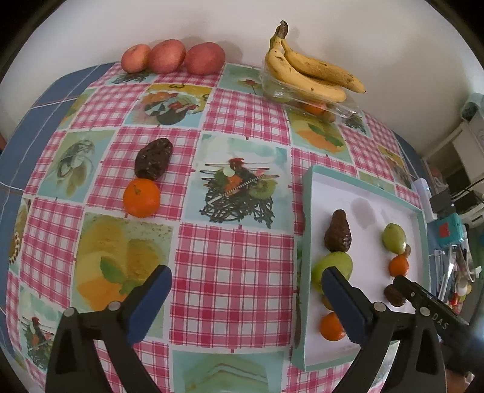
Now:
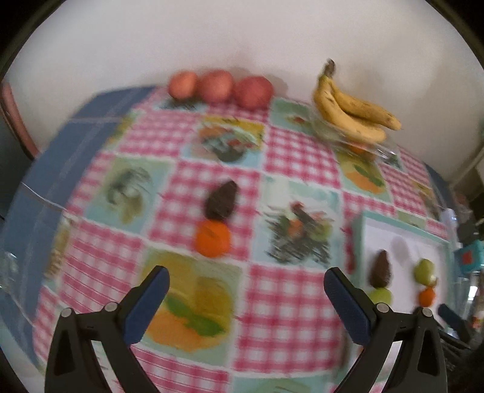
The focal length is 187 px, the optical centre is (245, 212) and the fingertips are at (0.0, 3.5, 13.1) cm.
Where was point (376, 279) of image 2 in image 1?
[332, 242]
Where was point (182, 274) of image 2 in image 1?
[115, 238]
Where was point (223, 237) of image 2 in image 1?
[150, 195]
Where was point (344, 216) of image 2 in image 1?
[292, 172]
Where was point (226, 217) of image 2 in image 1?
[158, 176]
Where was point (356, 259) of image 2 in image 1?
[305, 218]
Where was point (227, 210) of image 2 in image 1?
[156, 167]
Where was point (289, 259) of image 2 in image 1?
[225, 218]
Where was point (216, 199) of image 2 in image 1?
[145, 156]
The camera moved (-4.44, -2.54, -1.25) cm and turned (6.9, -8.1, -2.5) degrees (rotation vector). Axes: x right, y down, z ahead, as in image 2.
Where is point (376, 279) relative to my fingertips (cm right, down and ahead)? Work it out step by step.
In image 1: (332, 242)
Lens distortion: too large to triangulate
Depth ≈ 17.7 cm
Right of the camera ≈ 16.1 cm
Down from the camera ≈ 8.2 cm
Offset = (right, down, depth) - fingertips = (16.1, 8.2, 17.7) - (0.0, 3.5, 13.1) = (16.1, 4.7, 4.6) cm
Between the fingers? no
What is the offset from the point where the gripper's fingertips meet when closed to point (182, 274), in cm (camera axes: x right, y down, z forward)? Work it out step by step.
In image 1: (115, 238)
Lens distortion: too large to triangulate
Depth ≈ 18.4 cm
Right of the camera ≈ -6.7 cm
Down from the camera ≈ 6.6 cm
Offset = (right, down, depth) - fingertips = (-6.7, 6.6, 18.4) - (0.0, 3.5, 13.1) = (-6.7, 3.1, 5.3) cm
Between the fingers? no
